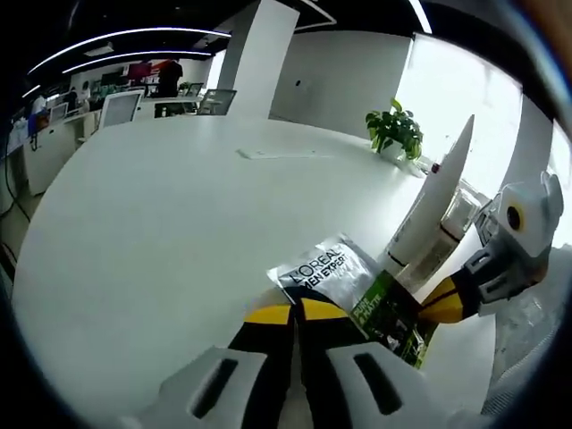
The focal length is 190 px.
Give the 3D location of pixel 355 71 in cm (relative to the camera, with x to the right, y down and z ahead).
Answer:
(97.7, -212.1, 208.3)

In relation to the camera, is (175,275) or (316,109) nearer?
(175,275)

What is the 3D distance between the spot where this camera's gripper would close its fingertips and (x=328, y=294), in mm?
34

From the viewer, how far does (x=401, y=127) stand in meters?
0.789

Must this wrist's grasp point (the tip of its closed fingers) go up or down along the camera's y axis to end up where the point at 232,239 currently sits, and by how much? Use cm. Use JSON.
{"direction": "up", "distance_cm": 2.7}

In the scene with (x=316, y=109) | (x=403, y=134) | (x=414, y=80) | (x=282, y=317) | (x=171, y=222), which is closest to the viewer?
(x=282, y=317)

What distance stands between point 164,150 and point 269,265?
13.43 inches

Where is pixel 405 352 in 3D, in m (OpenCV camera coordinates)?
(0.091, 0.108, 0.097)

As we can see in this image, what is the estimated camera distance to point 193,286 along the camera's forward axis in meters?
0.124

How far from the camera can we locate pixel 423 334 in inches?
4.53

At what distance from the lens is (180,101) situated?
163.1 cm

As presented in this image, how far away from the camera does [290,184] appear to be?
30.8 cm

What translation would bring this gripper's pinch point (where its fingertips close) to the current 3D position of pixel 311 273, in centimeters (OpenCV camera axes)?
(2.0, -0.4, 1.9)

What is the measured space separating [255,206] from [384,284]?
17.0 cm

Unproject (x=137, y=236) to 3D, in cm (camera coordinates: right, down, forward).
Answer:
(-15.0, 2.1, 14.0)

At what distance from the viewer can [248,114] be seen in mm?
2506

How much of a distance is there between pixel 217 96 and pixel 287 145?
177.5 cm

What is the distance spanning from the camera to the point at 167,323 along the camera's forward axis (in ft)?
0.303

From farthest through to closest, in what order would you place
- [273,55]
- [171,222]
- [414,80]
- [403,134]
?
[273,55] > [414,80] > [403,134] > [171,222]

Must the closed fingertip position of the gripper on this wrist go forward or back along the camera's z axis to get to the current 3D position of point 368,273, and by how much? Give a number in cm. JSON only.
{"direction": "forward", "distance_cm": 3.0}

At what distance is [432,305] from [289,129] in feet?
2.775

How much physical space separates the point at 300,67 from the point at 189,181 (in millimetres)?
3580

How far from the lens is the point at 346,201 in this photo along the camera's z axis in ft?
1.019

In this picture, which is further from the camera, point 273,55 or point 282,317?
point 273,55

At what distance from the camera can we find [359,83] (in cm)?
211.1

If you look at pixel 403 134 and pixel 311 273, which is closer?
pixel 311 273

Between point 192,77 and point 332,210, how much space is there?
6087mm
